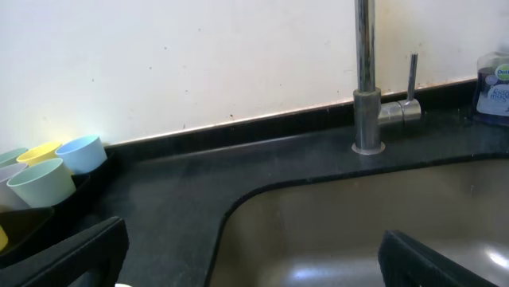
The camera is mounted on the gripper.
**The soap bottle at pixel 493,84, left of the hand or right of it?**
For the soap bottle at pixel 493,84, it's right.

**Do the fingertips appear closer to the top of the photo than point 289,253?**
Yes.

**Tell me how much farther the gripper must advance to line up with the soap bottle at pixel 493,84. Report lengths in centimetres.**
Roughly 28.7 centimetres.

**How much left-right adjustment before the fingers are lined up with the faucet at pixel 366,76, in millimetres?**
Probably 126 millimetres to the right.

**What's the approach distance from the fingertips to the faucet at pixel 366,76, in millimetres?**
Estimated 268 millimetres.

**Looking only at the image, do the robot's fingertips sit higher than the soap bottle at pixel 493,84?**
No.

